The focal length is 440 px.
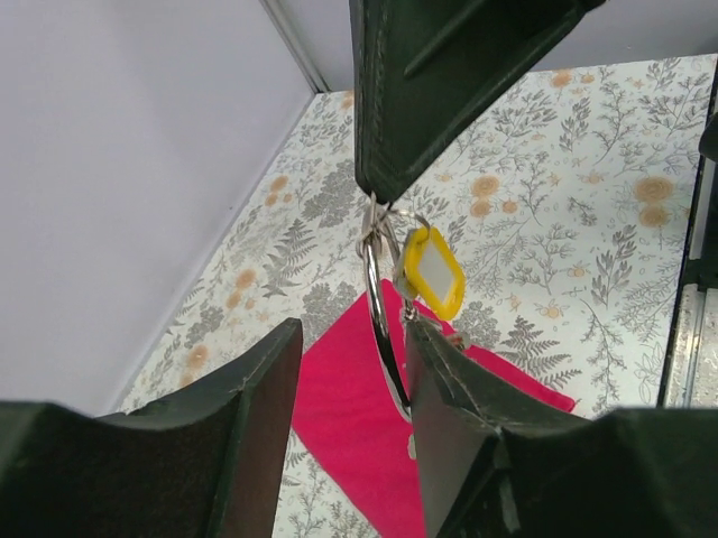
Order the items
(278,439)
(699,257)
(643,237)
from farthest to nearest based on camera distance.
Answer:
(643,237) > (699,257) > (278,439)

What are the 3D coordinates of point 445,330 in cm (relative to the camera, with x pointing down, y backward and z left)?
(6.5, -51.5, -9.9)

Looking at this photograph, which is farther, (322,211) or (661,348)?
(322,211)

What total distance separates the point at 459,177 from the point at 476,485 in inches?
24.51

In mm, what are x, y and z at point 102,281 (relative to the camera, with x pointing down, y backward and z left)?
(11, -688, 412)

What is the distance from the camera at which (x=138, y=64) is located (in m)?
0.68

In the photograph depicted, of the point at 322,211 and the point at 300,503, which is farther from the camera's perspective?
the point at 322,211

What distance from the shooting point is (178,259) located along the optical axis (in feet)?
2.60

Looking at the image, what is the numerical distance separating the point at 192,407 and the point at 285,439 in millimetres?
56

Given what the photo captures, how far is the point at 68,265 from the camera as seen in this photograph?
2.112 ft

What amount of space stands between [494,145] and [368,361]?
377 mm

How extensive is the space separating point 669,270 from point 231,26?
2.635 feet

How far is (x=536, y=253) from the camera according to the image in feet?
1.74

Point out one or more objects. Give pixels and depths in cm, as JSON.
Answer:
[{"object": "yellow diamond-shaped plastic tag", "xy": [434, 275], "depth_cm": 15.1}, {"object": "magenta cloth", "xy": [336, 432], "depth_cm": 50.5}]

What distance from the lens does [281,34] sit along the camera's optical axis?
0.89 metres

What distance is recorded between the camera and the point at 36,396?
636 millimetres

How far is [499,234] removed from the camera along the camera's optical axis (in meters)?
0.57

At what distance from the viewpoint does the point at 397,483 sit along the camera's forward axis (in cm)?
43.8
